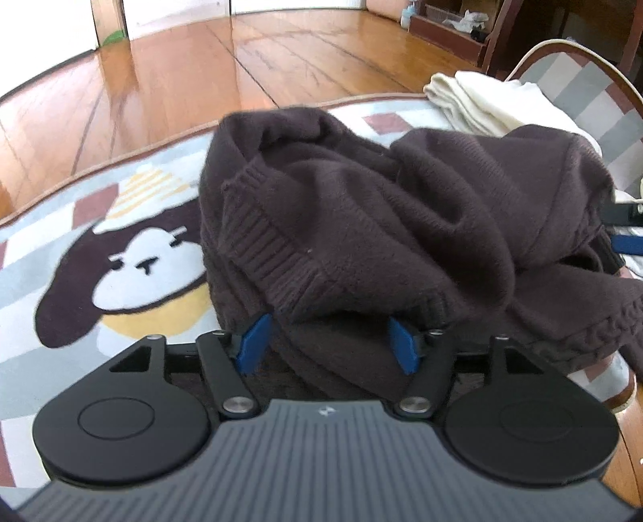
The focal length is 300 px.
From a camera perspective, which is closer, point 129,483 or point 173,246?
point 129,483

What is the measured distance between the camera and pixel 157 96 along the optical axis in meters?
0.441

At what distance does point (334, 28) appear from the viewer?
0.778 meters

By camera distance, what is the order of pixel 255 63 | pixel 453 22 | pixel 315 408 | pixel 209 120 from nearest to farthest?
pixel 315 408, pixel 209 120, pixel 255 63, pixel 453 22

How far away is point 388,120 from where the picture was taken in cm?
42.8

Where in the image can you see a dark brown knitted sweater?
(362,225)

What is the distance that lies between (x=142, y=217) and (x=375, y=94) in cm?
44.5

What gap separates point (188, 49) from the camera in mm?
605

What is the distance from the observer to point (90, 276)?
0.233 metres

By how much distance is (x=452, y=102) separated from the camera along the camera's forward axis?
16.12 inches

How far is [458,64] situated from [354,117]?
0.645 meters

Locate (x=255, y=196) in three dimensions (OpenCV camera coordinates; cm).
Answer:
(-3.9, -3.7, 15.5)

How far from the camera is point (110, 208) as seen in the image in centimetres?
28.2

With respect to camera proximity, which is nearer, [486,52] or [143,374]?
[143,374]

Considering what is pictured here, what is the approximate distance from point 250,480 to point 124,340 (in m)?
0.229

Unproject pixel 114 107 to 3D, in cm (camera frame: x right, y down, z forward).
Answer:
(-43.3, -31.9, 42.5)

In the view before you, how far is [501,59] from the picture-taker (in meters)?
0.618

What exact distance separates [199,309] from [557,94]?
28.53 inches
